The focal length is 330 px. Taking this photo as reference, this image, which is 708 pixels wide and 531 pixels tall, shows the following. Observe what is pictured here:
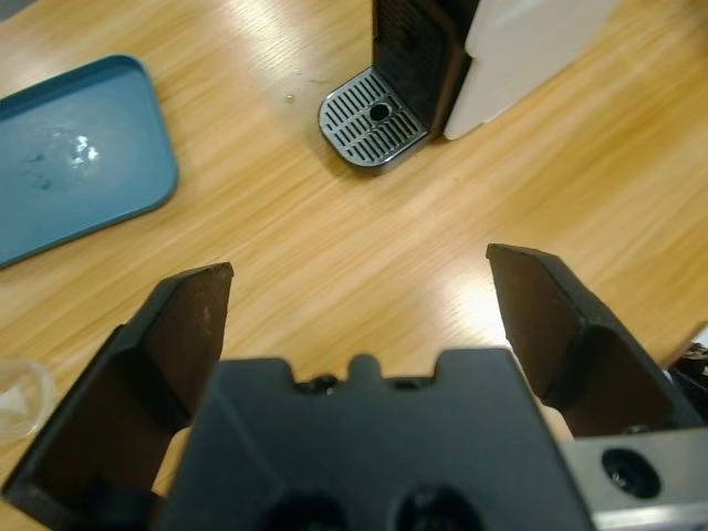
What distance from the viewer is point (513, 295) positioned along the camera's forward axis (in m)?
0.107

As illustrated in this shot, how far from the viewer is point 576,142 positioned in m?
0.317

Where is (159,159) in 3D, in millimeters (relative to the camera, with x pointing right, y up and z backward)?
(-188, 119, -306)

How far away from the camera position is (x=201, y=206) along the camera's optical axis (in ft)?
0.989

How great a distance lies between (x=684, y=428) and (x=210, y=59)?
426 millimetres

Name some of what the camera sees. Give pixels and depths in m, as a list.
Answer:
- blue tray [77, 156]: 0.305 m

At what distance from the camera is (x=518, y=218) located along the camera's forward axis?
304mm

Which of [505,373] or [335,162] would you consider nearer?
[505,373]

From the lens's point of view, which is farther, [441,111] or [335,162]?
[335,162]

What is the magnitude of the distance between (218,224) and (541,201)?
0.983ft

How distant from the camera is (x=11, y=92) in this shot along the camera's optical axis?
317 millimetres

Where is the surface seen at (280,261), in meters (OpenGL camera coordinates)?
(-0.073, 0.023, -0.294)

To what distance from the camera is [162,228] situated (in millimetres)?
297

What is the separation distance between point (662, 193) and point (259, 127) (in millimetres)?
392

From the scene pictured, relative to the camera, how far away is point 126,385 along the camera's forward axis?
7.3 centimetres

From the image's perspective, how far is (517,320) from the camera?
10.4cm

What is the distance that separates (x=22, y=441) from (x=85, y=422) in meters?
0.325

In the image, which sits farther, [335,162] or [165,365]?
[335,162]
